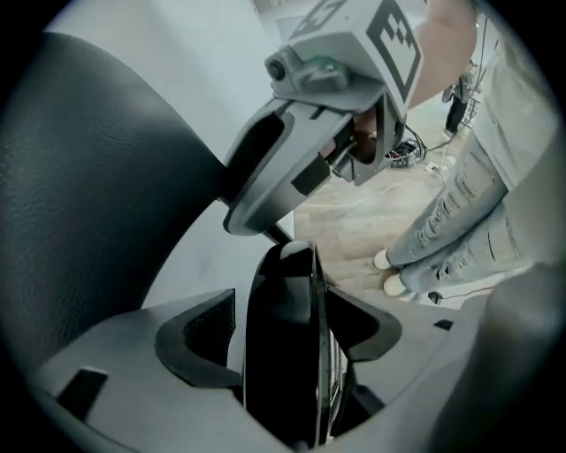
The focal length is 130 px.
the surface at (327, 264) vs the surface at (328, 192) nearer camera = the surface at (327, 264)
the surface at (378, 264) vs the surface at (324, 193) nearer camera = the surface at (378, 264)
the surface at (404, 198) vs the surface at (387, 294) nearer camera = the surface at (387, 294)
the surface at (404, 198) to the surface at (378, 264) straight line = 69.0 centimetres
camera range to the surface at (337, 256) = 79.8 centimetres
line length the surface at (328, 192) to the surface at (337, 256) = 57.6 centimetres
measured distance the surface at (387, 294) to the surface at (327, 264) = 40.3 centimetres
